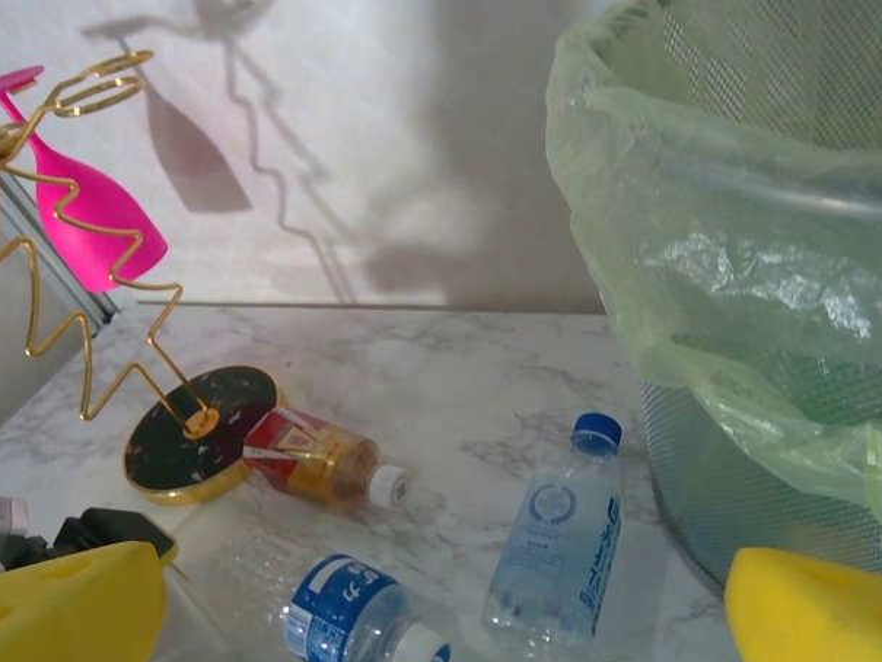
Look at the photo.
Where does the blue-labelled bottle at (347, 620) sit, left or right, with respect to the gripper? The answer is left.
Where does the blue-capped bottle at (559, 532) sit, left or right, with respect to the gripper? The answer is right.
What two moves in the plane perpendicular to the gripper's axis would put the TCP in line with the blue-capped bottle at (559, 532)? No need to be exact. The gripper should go 64 mm right and 156 mm down.
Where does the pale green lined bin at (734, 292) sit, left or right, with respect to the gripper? The answer is right.
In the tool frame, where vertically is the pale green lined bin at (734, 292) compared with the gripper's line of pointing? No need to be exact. Approximately 26 mm up.
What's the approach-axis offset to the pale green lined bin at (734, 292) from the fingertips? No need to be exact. 67 mm or so.
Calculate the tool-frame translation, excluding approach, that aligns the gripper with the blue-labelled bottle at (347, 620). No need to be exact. Move 54 mm left and 192 mm down.
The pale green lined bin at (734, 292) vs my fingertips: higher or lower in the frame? The pale green lined bin at (734, 292) is higher in the frame.
